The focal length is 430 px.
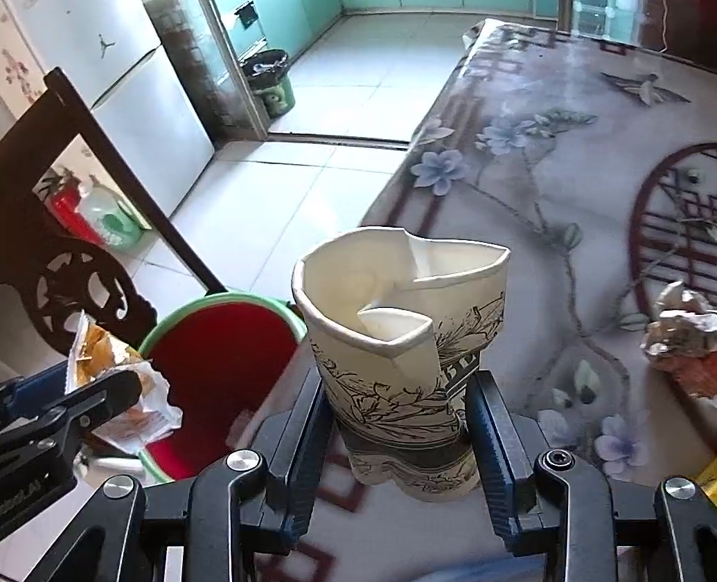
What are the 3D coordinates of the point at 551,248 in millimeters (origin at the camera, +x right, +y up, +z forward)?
(164, 36, 336)

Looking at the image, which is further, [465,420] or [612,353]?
[612,353]

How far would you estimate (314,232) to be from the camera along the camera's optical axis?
1.439 meters

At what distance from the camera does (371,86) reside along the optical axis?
1.875m

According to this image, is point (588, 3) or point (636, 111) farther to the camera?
point (588, 3)

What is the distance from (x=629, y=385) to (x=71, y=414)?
0.337 meters

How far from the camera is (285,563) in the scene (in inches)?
9.86

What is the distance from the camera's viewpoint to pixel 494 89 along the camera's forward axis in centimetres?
47.0

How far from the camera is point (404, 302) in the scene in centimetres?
11.0

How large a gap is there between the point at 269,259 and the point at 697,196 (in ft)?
4.184

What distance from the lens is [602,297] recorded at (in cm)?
30.1

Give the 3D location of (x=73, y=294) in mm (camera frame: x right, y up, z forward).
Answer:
(-399, -11, 498)

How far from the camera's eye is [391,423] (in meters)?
0.102

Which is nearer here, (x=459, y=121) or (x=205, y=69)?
(x=459, y=121)

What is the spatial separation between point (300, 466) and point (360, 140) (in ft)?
5.598

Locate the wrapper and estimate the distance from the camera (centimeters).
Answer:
[153, 407], 18.5 centimeters

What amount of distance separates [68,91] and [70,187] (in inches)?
53.67

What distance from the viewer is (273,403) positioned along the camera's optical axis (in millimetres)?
324
